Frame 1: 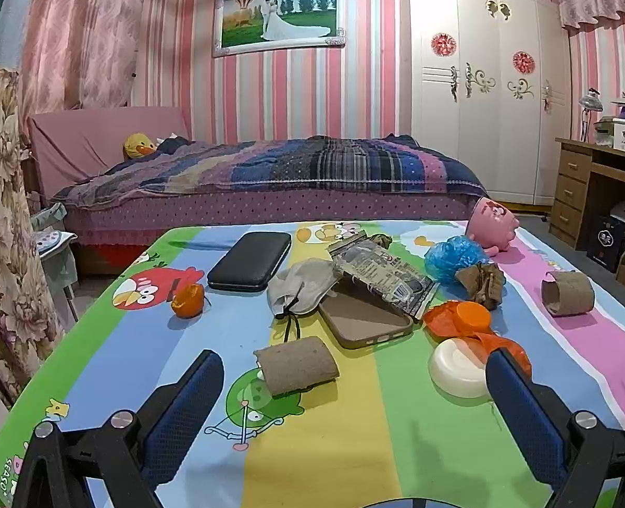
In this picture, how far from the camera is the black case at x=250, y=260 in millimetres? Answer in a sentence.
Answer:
The black case at x=250, y=260 lies at roughly 431 millimeters from the camera.
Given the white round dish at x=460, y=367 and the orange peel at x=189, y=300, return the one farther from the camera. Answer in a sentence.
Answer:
In terms of distance to the camera, between the white round dish at x=460, y=367 and the orange peel at x=189, y=300 the larger belongs to the orange peel.
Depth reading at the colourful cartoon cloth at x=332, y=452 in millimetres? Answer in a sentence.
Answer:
The distance from the camera to the colourful cartoon cloth at x=332, y=452 comes out to 182 millimeters.
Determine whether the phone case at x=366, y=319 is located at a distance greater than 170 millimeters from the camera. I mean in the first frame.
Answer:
Yes.
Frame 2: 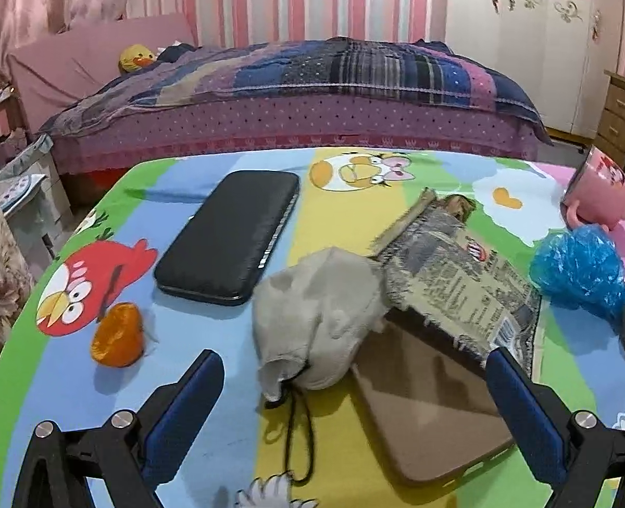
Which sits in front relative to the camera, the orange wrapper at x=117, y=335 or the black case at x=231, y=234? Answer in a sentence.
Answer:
In this photo, of the orange wrapper at x=117, y=335 and the black case at x=231, y=234, the one closer to the camera is the orange wrapper.
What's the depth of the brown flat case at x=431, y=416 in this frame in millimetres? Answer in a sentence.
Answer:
The distance between the lens and the brown flat case at x=431, y=416 is 138 millimeters.
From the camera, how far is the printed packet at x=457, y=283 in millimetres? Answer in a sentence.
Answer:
The printed packet at x=457, y=283 appears at a camera distance of 165 millimeters.
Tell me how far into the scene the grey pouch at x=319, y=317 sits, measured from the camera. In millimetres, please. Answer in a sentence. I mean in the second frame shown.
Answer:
Looking through the camera, the grey pouch at x=319, y=317 is about 168 millimeters away.
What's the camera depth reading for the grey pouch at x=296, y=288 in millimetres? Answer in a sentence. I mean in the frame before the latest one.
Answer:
From where the picture was taken, the grey pouch at x=296, y=288 is about 333 millimeters away.
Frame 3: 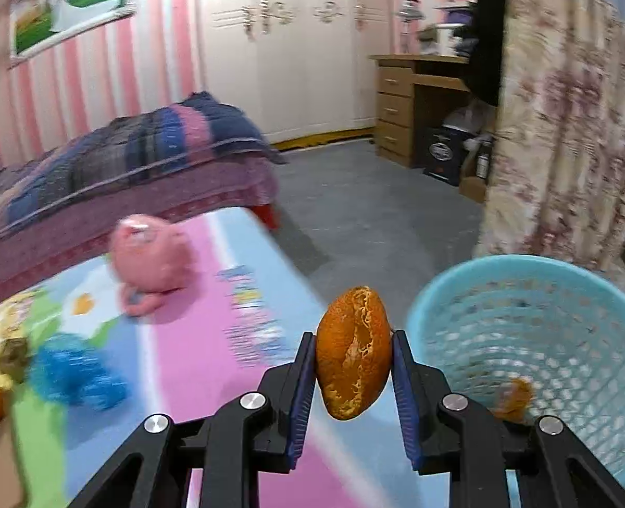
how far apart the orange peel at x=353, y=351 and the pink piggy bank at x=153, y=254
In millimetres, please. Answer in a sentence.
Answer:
Measured point to point, the orange peel at x=353, y=351 and the pink piggy bank at x=153, y=254 are 253 millimeters apart.
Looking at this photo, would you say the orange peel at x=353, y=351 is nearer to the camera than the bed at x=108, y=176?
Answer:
Yes.
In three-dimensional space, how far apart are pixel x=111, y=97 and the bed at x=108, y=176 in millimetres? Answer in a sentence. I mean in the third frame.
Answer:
In the real scene, pixel x=111, y=97 and the bed at x=108, y=176 are separated by 2084 millimeters, point to point.
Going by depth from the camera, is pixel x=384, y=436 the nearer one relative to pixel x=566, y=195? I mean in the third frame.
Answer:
Yes.
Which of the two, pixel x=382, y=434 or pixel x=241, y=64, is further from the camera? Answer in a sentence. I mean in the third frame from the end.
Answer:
When pixel x=382, y=434 and pixel x=241, y=64 are compared by camera distance, the farther is pixel x=241, y=64.
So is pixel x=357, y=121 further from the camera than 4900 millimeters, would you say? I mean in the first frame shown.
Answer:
No.
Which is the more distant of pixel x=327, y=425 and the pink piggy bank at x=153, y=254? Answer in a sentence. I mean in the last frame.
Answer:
Between pixel x=327, y=425 and the pink piggy bank at x=153, y=254, the one lying at greater depth is the pink piggy bank at x=153, y=254.
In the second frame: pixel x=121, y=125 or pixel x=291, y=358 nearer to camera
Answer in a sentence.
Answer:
Of the two, pixel x=121, y=125 and pixel x=291, y=358, the one nearest the camera is pixel x=291, y=358.
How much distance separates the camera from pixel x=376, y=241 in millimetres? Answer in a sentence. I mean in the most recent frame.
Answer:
By my estimate, pixel x=376, y=241 is 1286 millimeters from the camera.
